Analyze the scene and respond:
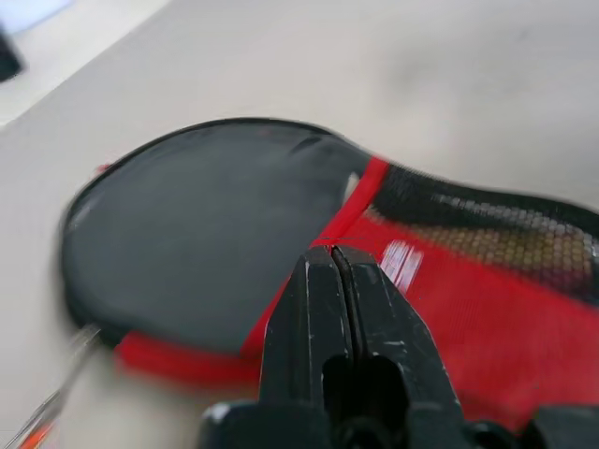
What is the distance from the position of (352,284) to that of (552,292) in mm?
96

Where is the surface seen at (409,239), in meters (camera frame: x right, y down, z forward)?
(0.045, 0.005, 0.151)

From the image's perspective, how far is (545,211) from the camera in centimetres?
15.6

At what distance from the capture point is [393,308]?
0.068 metres

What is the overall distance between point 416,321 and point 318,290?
0.061ft

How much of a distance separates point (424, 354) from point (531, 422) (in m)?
0.017

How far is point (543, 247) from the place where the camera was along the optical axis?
144 millimetres

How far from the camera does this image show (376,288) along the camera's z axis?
7.2cm

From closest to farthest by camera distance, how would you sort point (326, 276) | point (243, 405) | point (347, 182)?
point (243, 405)
point (326, 276)
point (347, 182)

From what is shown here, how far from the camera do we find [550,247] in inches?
5.65

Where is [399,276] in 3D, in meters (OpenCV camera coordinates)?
(0.036, 0.018, 0.135)

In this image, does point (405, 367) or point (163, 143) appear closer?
point (405, 367)

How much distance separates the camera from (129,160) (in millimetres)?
243

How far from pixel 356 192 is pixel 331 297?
111 mm

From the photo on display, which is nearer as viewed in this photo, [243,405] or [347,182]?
[243,405]

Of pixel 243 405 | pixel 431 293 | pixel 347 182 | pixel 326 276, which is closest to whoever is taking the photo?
pixel 243 405

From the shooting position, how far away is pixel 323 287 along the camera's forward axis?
0.071 metres

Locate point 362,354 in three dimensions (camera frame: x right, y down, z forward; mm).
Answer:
(10, 21, 60)

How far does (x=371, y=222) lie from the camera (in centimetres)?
16.0

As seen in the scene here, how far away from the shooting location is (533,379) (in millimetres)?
106

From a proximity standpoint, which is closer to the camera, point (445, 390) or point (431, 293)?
point (445, 390)
